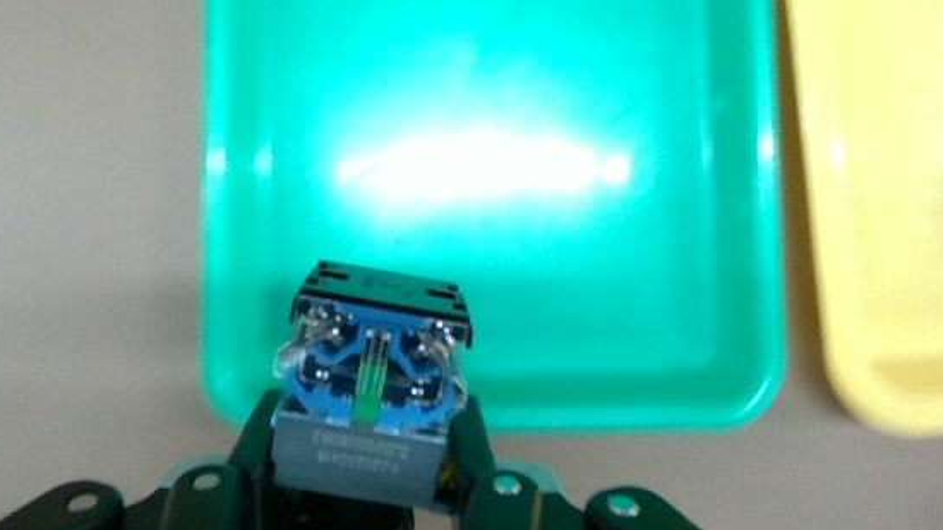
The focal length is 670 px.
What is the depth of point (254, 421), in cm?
14.1
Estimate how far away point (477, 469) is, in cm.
12.3
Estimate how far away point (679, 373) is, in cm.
30.4
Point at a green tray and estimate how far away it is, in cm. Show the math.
Pixel: (489, 26)
Edges: (208, 103), (774, 103)
Span in pixels = 774 - 208 = 566 px
Physical span ~ 24.6 cm
Depth = focal length * physical span / span in pixels = 670 * 24.6 / 566 = 29.1 cm
